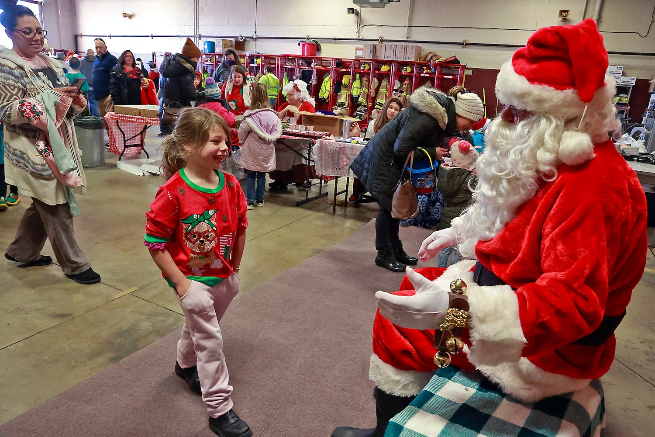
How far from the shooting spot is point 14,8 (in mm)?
2641

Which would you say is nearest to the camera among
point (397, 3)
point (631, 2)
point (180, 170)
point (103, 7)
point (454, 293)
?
point (454, 293)

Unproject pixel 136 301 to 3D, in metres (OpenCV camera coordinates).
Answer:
(-1.30, 0.56, 2.98)

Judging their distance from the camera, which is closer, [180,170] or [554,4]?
[180,170]

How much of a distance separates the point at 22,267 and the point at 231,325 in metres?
1.89

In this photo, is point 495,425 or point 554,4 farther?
point 554,4

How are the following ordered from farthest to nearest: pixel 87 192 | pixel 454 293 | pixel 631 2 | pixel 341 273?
1. pixel 631 2
2. pixel 87 192
3. pixel 341 273
4. pixel 454 293

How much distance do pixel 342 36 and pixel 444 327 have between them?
1153cm

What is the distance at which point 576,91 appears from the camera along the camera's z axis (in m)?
1.08

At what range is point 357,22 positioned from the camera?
36.6 ft

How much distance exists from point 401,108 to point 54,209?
331cm

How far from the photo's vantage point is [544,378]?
109 centimetres

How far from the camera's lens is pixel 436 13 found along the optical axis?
10.2m

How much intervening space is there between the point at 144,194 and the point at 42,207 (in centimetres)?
266

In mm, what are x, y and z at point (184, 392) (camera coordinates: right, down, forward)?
(-673, 821, 2066)

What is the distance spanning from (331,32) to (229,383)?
1102 cm

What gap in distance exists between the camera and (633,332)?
9.85 feet

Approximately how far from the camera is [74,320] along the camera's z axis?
2.70 meters

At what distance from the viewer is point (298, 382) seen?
2193 millimetres

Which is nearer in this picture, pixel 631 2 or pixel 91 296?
pixel 91 296

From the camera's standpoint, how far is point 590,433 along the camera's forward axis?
1108 mm

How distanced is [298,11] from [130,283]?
34.6 ft

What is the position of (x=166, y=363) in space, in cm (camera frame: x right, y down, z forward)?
(-83, 75, 226)
